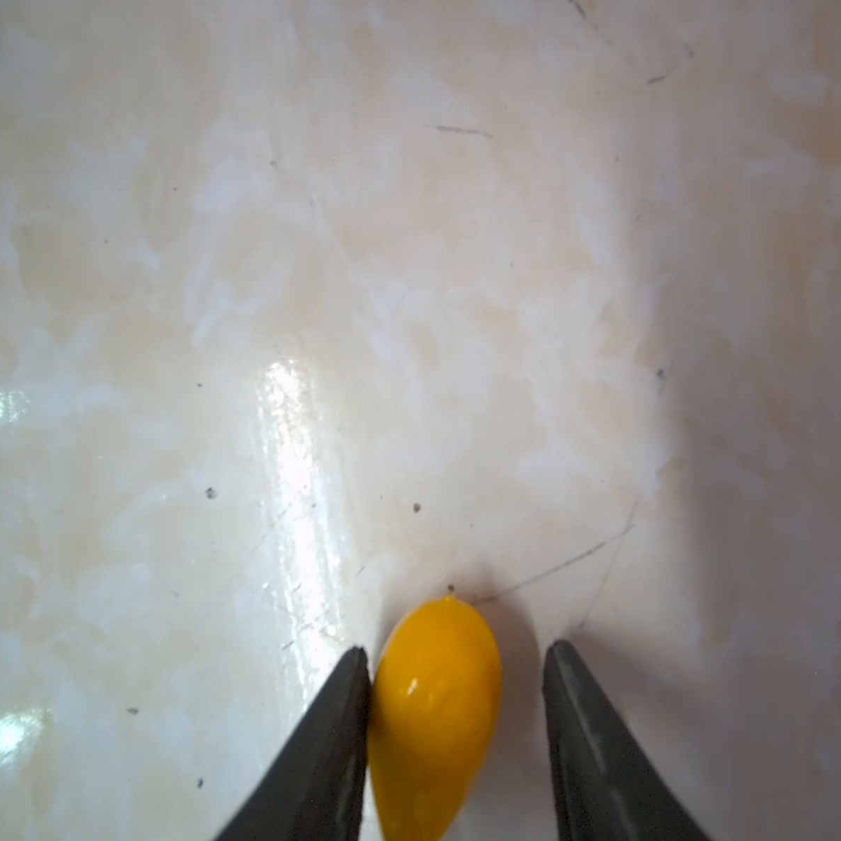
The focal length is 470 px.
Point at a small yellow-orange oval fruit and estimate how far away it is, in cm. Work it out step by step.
Location: (440, 669)
Endpoints: (370, 712), (493, 729)
Span in pixels = √((493 - 370)² + (729 - 712)²) = 124 px
Actual span ≈ 2.3 cm
Depth = focal length × actual span / span in pixels = 470 × 2.3 / 124 = 8.7 cm
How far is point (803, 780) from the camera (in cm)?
9.4
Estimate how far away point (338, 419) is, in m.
0.11
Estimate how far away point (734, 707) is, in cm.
9.6
